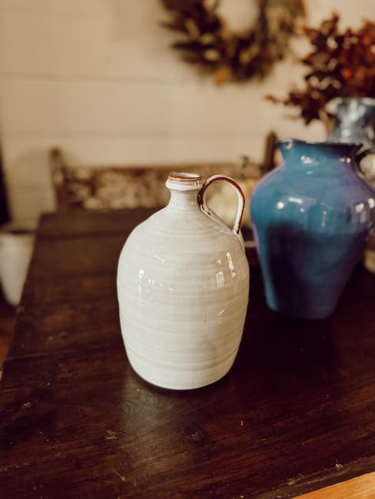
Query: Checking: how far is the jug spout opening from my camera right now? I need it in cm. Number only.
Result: 62.0
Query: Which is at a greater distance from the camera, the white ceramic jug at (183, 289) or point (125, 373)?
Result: point (125, 373)
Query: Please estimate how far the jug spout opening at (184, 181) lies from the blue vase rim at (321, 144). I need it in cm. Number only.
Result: 25.3
